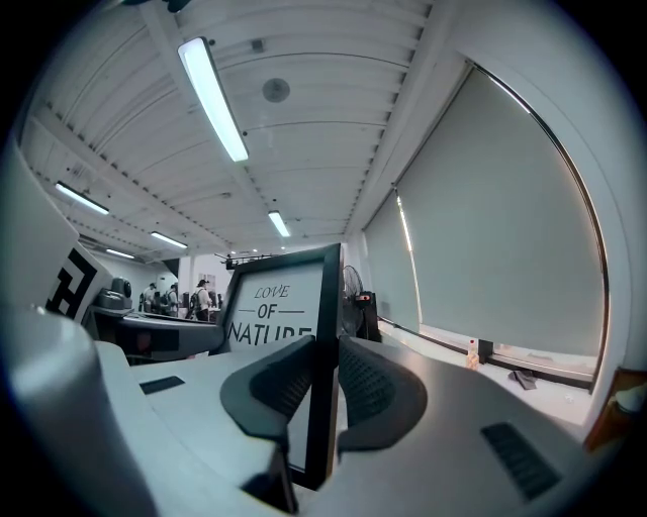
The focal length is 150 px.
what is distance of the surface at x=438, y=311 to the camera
5.2 ft
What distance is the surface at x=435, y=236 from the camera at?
5.4 ft
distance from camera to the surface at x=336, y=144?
6.6 ft
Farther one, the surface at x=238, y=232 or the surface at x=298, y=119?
the surface at x=238, y=232
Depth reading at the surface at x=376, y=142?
6.5 ft
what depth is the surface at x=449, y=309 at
4.6 ft
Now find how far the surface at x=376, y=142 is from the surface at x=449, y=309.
8.3 ft
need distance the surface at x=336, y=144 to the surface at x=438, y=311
8.9 ft
